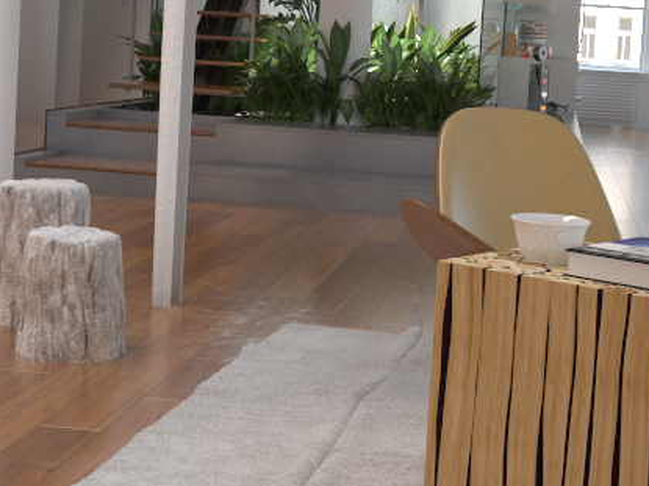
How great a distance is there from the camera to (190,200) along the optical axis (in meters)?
7.34

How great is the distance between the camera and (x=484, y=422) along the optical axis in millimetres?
2522

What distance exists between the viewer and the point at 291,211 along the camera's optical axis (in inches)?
280

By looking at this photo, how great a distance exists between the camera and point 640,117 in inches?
658

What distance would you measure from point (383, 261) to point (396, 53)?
3124 mm

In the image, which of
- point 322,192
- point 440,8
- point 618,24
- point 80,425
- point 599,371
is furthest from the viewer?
point 618,24

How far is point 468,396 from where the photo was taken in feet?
8.33

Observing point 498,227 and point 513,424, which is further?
point 498,227

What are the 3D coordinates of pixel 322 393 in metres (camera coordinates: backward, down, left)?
(-3.59, 0.38, 0.00)

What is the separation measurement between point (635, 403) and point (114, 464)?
3.80ft

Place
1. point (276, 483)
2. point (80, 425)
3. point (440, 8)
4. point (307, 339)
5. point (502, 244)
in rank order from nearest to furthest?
point (276, 483) < point (80, 425) < point (502, 244) < point (307, 339) < point (440, 8)

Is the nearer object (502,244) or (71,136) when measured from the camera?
(502,244)

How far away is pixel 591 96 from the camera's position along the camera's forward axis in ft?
55.1

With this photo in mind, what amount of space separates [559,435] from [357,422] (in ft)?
3.08

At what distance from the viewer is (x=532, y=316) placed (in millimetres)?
2436

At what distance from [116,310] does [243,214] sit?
121 inches

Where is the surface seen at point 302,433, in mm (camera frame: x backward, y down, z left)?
(-3242, 434, 47)

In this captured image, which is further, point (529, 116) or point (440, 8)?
point (440, 8)

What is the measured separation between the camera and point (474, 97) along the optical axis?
8.57m

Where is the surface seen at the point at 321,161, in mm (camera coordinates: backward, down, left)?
(-7884, -463, 16)

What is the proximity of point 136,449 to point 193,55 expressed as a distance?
180cm

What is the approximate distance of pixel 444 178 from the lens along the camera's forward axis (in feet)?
12.4

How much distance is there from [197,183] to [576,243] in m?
4.99
